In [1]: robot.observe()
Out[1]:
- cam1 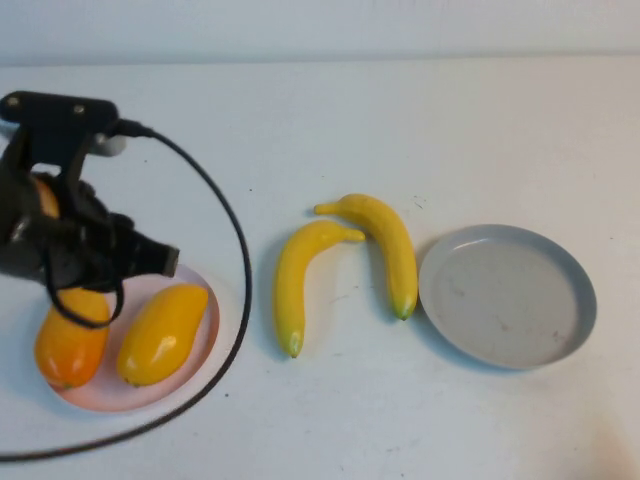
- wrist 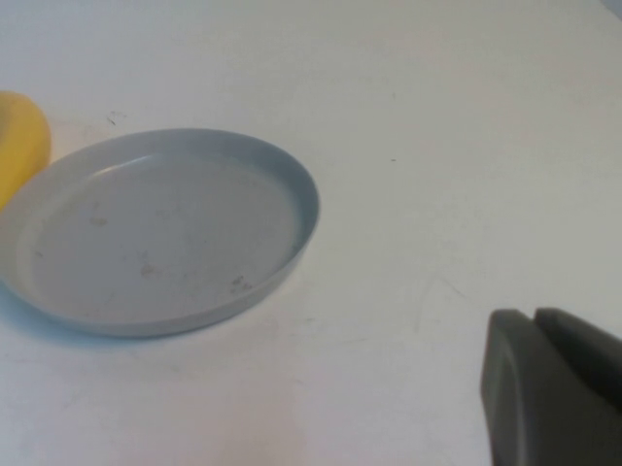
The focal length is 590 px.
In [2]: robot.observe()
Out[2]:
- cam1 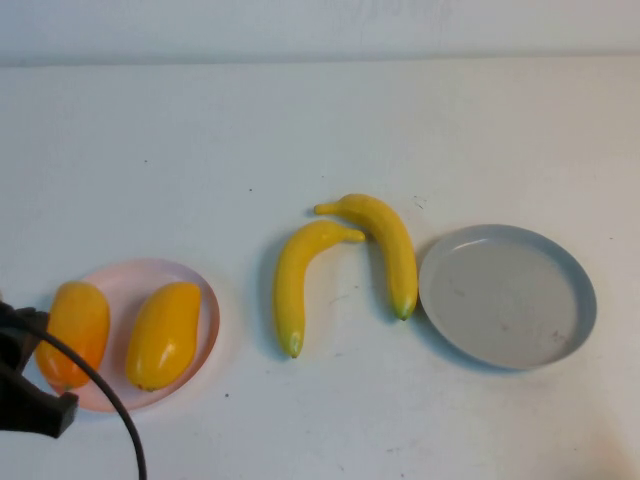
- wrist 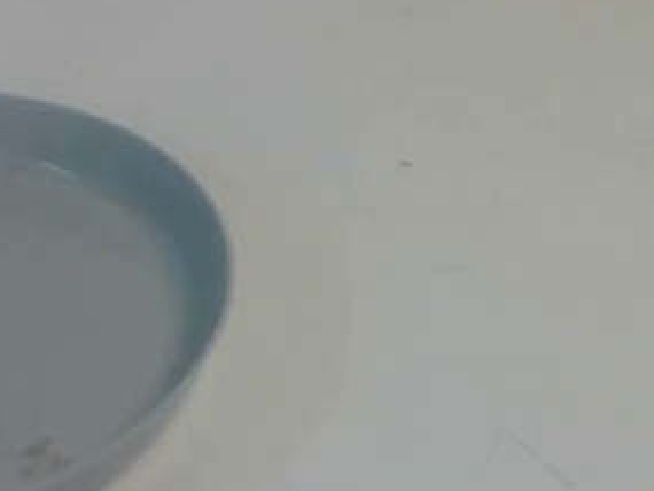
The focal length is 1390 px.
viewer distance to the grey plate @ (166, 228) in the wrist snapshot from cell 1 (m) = 0.365
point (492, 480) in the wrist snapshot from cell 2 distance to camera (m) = 0.326
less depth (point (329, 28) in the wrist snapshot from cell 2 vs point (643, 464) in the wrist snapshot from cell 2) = point (643, 464) in the wrist snapshot from cell 2
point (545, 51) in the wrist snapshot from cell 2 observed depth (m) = 0.485
